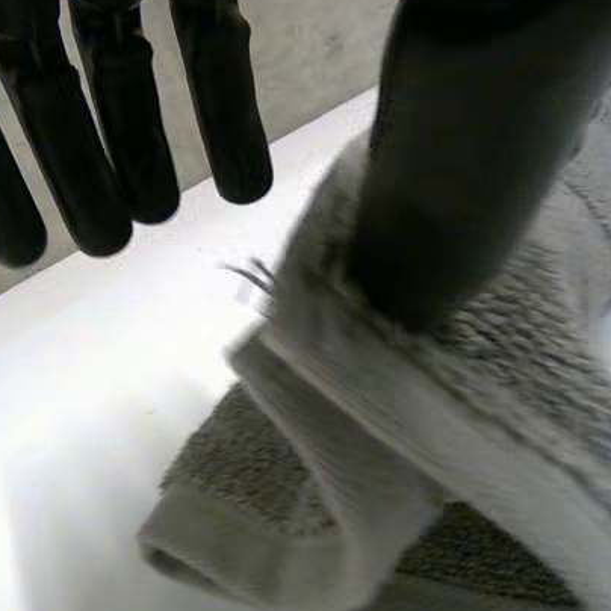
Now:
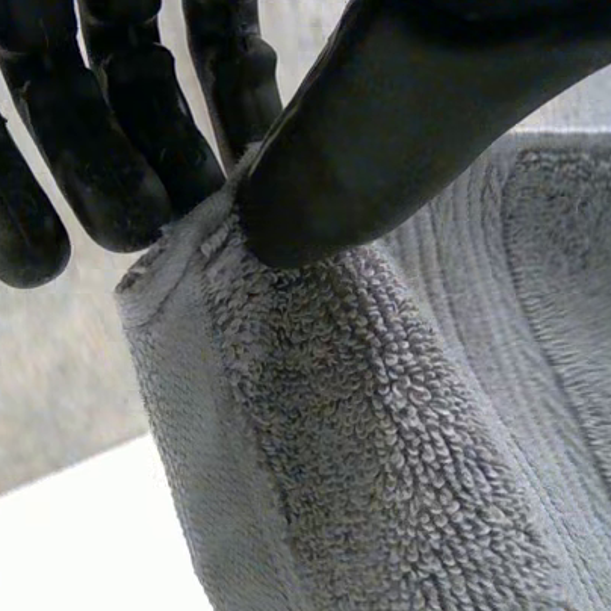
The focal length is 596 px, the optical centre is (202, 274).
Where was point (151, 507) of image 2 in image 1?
[111, 284]
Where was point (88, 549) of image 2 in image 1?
[53, 326]
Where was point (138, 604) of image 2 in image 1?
[96, 353]
